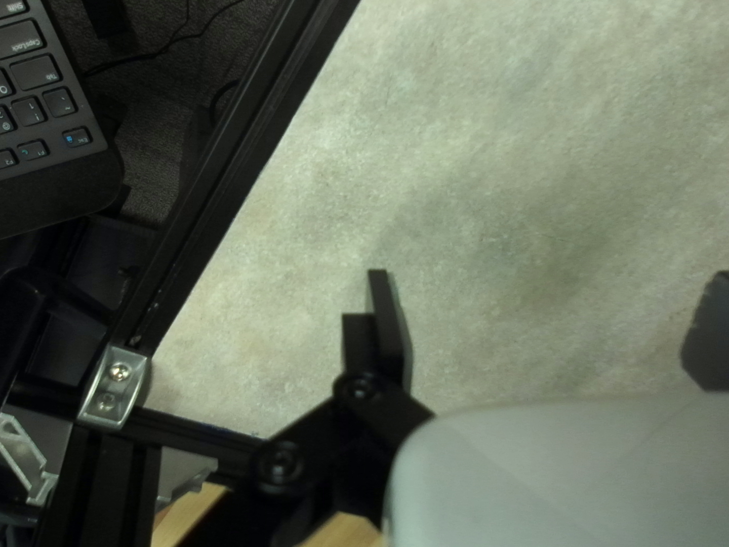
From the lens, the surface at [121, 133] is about 40.0 in away.
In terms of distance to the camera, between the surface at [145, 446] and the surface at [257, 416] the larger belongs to the surface at [257, 416].
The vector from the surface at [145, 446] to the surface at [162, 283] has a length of 3.0 in.
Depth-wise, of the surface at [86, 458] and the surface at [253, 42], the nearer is the surface at [86, 458].
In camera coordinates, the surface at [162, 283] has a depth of 8.7 in.
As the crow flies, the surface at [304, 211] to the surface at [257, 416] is 4.6 in.
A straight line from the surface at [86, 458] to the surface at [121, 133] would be 37.2 in long.
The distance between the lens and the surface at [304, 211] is 8.5 in.
